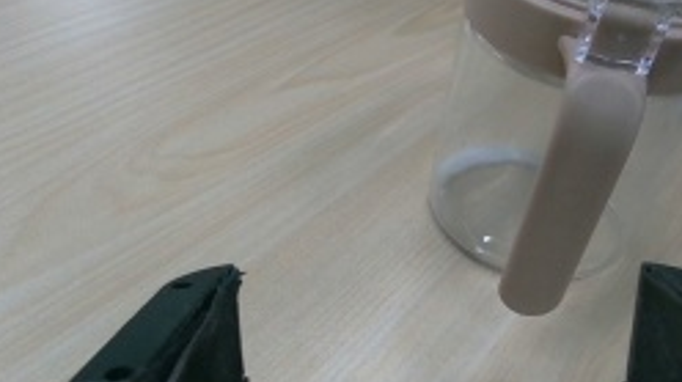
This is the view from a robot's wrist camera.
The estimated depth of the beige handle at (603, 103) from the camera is 12.9 cm.
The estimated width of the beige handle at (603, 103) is 1.7 cm.
